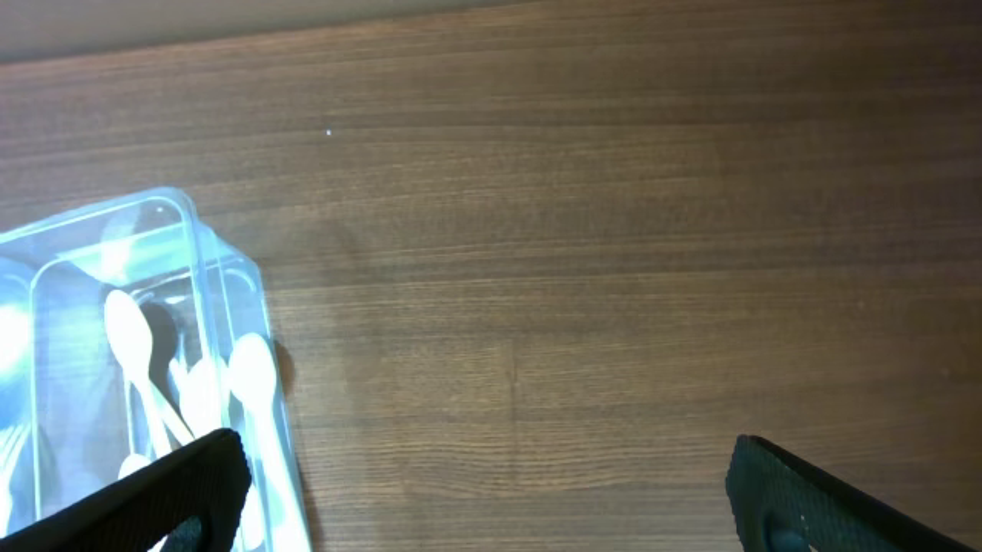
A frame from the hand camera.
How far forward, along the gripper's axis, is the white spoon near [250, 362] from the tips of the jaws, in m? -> about 0.213 m
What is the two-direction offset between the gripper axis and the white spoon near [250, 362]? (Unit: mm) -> left by 164 mm, then down by 126 mm
